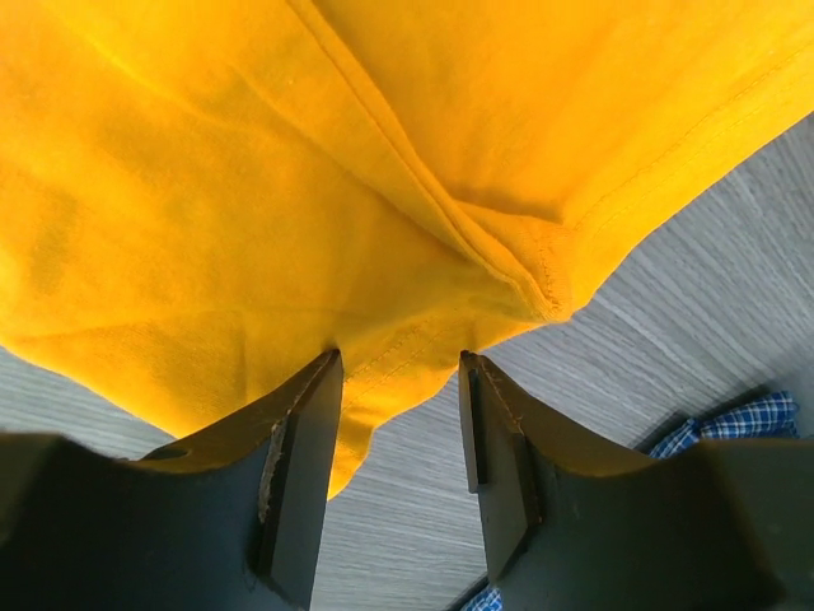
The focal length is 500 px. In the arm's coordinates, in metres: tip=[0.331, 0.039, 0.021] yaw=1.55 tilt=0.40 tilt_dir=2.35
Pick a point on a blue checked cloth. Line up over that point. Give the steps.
Blue checked cloth: pixel (767, 416)
Where the gripper would land: (395, 355)
Error right in the image ≈ 0.173 m
Error up in the image ≈ -0.067 m
Image right, in the arm's axes = (cos(yaw), sin(yaw)) = (cos(1.55), sin(1.55)) = (0.021, 1.000)
Image up, in the arm's axes = (-sin(yaw), cos(yaw)) = (-1.000, 0.021)
Move = error right × image right + error up × image up = 0.173 × (0.021, 1.000) + (-0.067) × (-1.000, 0.021) = (0.071, 0.172) m
New position = tip + move = (0.331, 0.039) + (0.071, 0.172) = (0.402, 0.211) m
Distance to move = √(0.071² + 0.172²) = 0.186 m
Lined up to begin with (within 0.02 m)? 0.186 ≥ 0.02, so no
